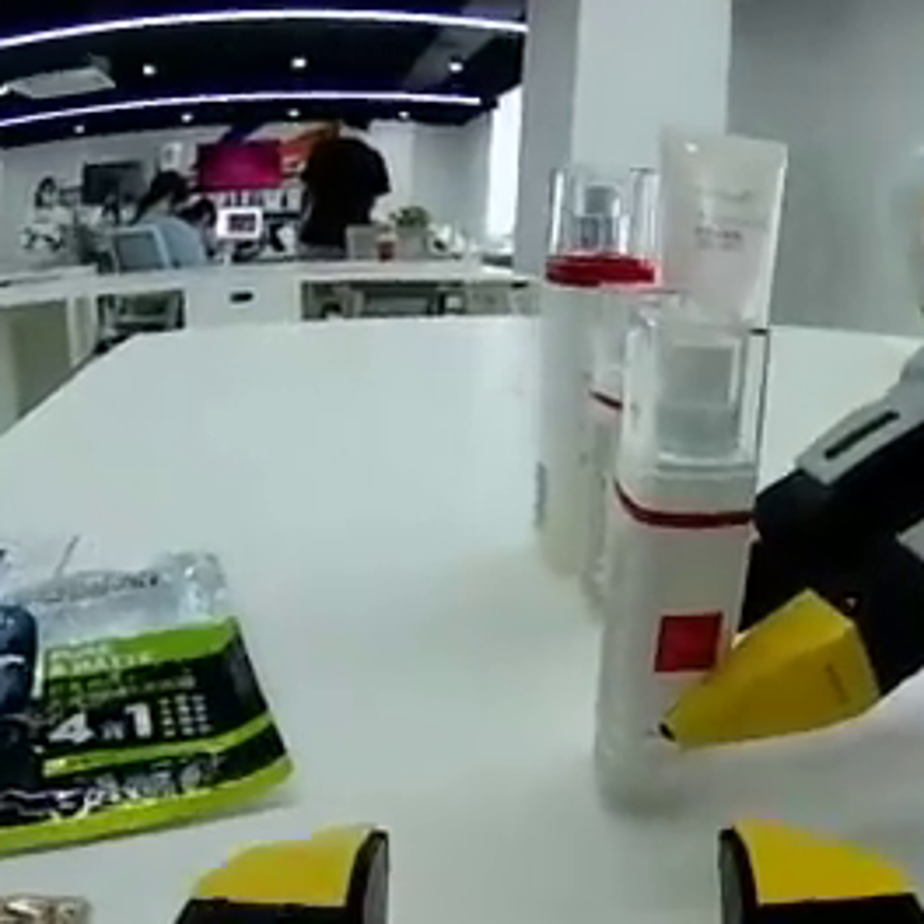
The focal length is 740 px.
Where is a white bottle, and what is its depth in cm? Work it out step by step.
Position in the image: (684, 502)
Edges: (606, 548), (745, 563)
Size in the image = √((745 - 606)² + (563 - 548)²) = 140 px
True size ≈ 3.0 cm
Distance = focal length · true size / size in the image = 740 · 3.0 / 140 = 15.9 cm
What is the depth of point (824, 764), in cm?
19.6
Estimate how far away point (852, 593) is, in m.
0.16
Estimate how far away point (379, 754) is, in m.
0.20
